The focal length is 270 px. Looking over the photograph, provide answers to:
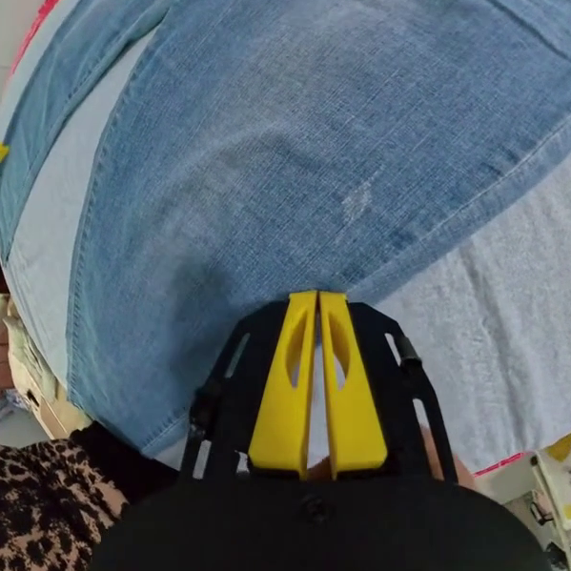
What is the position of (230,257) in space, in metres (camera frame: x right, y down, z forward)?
(-0.045, -0.023, 0.217)

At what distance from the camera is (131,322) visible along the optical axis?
0.28m

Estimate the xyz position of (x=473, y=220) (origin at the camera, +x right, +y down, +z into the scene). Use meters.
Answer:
(0.122, -0.046, 0.147)

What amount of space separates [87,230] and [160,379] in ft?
0.64

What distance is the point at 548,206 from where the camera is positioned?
0.417 feet

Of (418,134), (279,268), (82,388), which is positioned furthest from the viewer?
(82,388)

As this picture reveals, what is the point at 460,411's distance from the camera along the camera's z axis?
0.601 feet

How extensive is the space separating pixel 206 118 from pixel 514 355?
0.31 m

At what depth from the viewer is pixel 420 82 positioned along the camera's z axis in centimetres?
13.7

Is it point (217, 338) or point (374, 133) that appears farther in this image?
point (217, 338)

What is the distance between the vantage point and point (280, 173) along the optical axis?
0.19 meters

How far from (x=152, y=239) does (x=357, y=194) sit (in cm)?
18.9

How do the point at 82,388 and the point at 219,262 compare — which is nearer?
the point at 219,262

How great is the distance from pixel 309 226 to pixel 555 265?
0.19 meters

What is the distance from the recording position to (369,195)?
0.557 feet

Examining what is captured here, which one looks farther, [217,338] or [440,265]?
[217,338]

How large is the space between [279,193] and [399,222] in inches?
3.44

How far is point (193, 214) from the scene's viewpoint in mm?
218

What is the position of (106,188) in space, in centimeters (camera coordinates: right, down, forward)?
(-19.1, -10.4, 24.2)

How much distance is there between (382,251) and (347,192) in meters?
0.05

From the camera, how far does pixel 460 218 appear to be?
149mm

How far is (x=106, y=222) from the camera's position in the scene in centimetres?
25.5

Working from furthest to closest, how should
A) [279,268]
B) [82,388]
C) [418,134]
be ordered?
[82,388] > [279,268] > [418,134]
